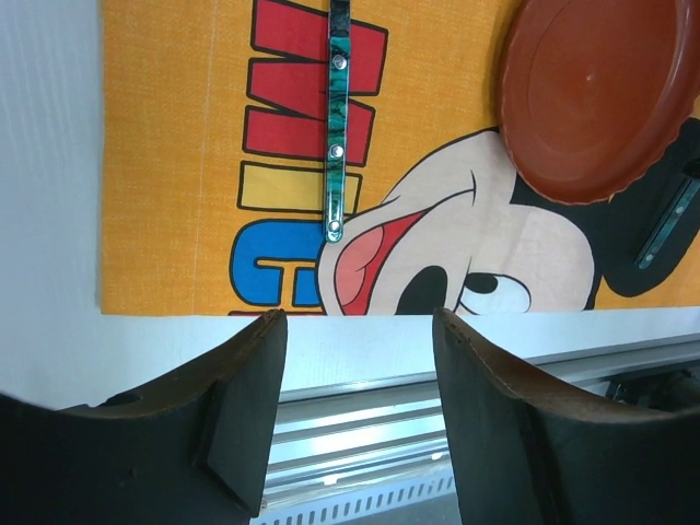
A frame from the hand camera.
Of the surface at (381, 226) and the surface at (42, 230), which sits deeper in the scene?
Answer: The surface at (381, 226).
Of the surface at (665, 346) and the surface at (607, 216), which sits deeper in the scene?
Answer: The surface at (665, 346).
Of the surface at (319, 387) and the surface at (591, 352), which sits deeper in the scene?
Answer: The surface at (591, 352).
